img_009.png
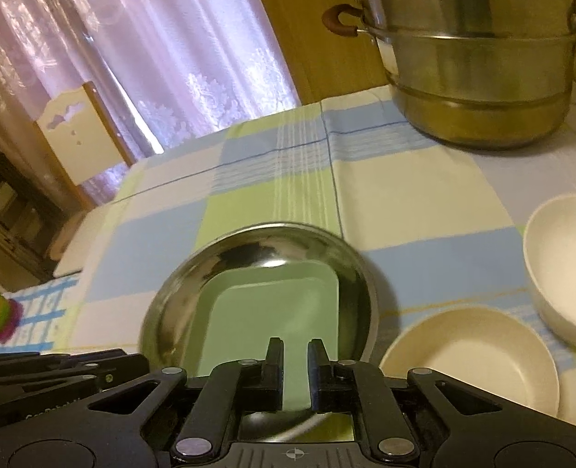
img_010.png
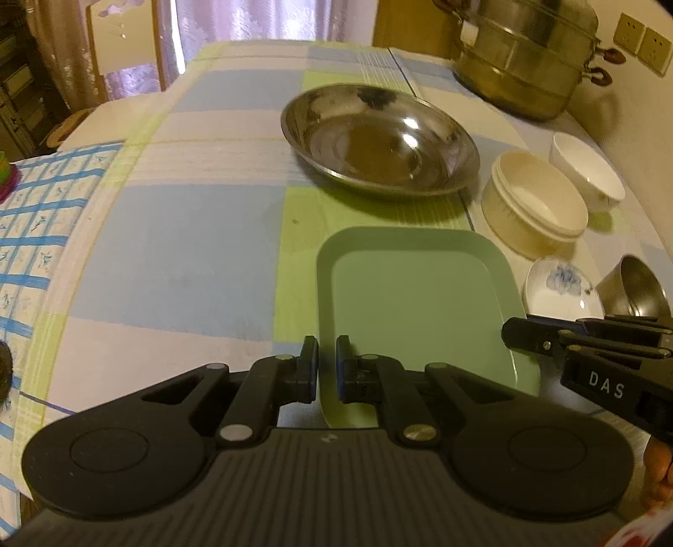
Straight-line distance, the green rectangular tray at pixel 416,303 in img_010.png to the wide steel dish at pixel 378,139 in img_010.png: 223 millimeters.
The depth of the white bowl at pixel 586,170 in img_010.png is 314 millimeters.
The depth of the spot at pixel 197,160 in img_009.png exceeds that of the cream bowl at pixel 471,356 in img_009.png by 359 millimeters.
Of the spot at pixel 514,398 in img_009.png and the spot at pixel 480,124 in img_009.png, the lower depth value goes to the spot at pixel 514,398 in img_009.png.
